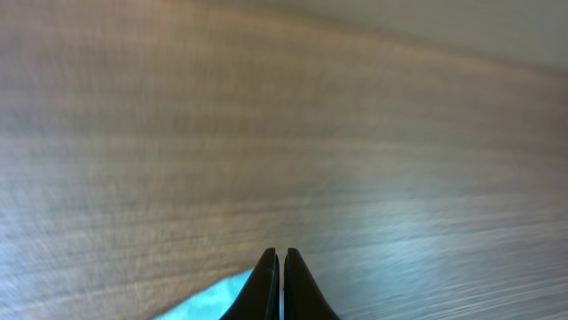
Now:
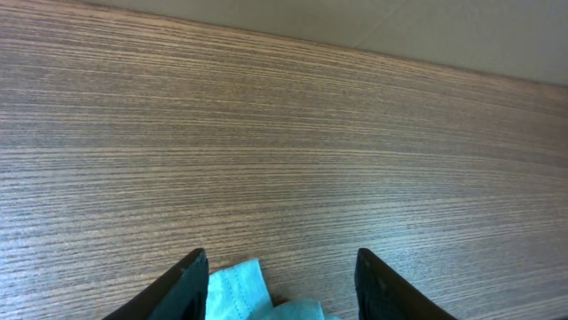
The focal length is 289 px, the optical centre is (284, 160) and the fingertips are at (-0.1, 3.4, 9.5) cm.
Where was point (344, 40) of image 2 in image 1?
[356, 21]
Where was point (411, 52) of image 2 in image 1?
[413, 34]
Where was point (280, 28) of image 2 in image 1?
[287, 9]
